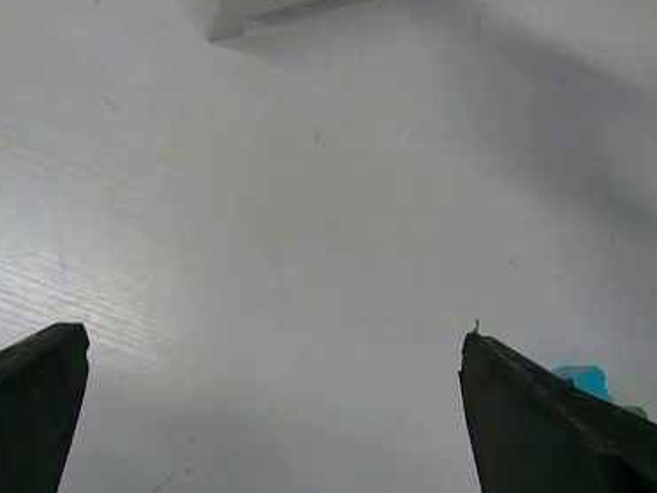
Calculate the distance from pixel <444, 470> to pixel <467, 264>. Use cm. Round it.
About 12 cm
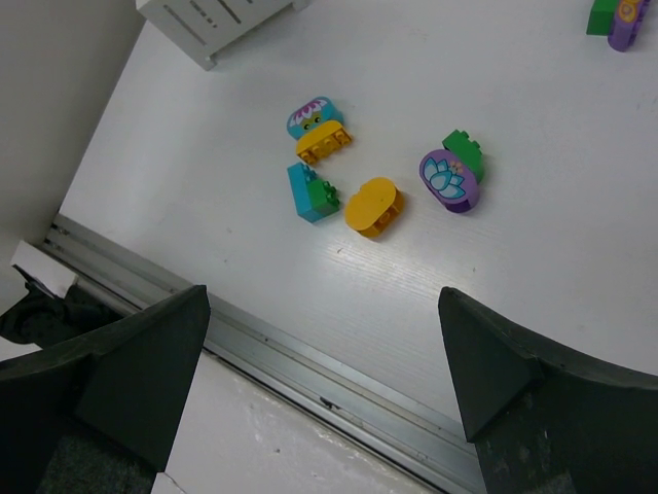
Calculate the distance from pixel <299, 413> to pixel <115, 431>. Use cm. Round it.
About 36 cm
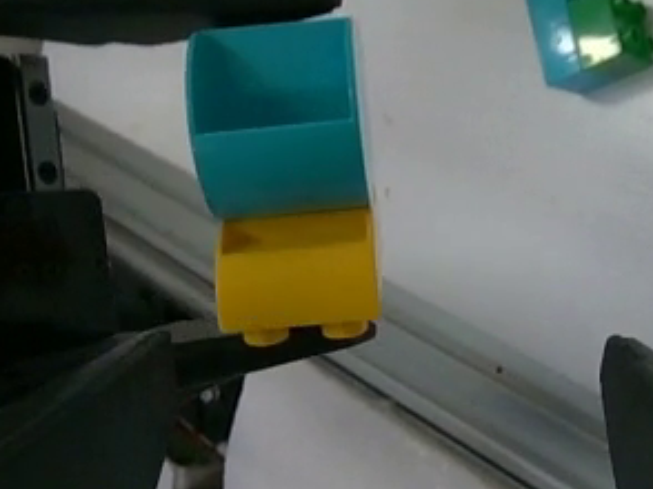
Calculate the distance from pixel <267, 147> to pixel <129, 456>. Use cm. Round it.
About 6 cm
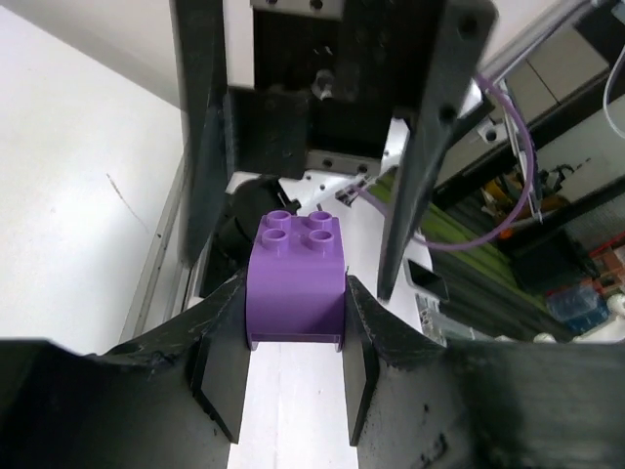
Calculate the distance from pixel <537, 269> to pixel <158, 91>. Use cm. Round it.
About 423 cm
